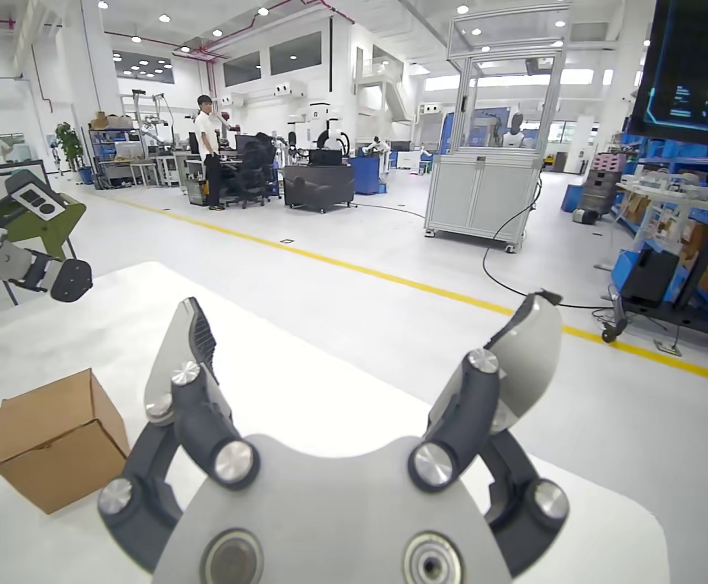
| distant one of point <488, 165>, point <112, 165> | point <112, 165> |
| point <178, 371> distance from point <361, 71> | 8.04 m |
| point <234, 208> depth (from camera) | 4.10 m |
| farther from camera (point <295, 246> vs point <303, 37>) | point <303, 37> |
